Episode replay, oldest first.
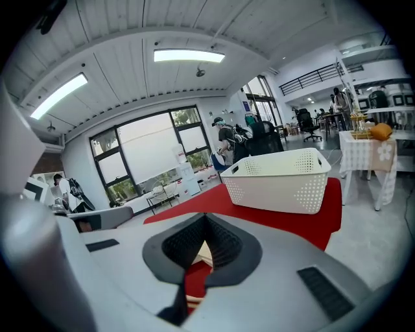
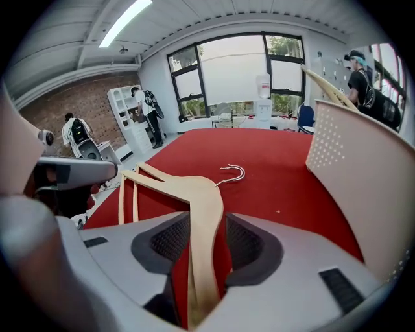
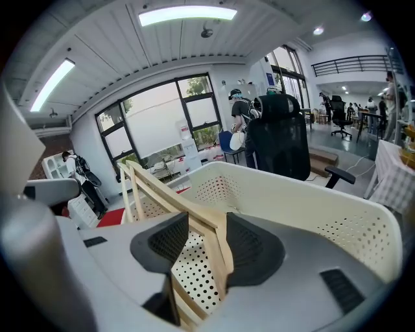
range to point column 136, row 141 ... 245 cm.
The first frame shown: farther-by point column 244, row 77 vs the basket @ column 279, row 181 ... 214 cm.
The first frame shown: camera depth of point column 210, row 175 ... 284 cm.
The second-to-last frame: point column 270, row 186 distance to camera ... 16 cm.
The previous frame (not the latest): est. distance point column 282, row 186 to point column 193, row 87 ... 327 cm.
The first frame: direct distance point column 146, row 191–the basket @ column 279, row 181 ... 268 cm.
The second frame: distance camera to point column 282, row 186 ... 15 cm.
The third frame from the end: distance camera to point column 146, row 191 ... 220 cm.
